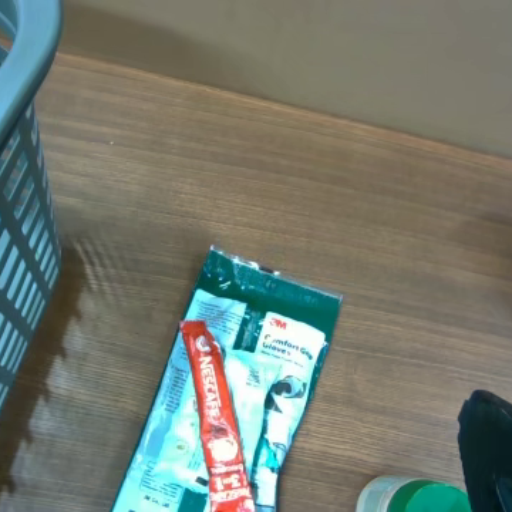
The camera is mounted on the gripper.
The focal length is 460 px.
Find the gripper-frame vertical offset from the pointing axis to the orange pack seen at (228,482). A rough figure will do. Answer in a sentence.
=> The up/down move of the end effector in its own frame that lines it up with the orange pack seen at (228,482) is 23 cm down.
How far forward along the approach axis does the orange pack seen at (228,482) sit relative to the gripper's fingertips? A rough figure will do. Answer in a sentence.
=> The remaining forward travel before the fingers are even with the orange pack seen at (228,482) is 17 cm.
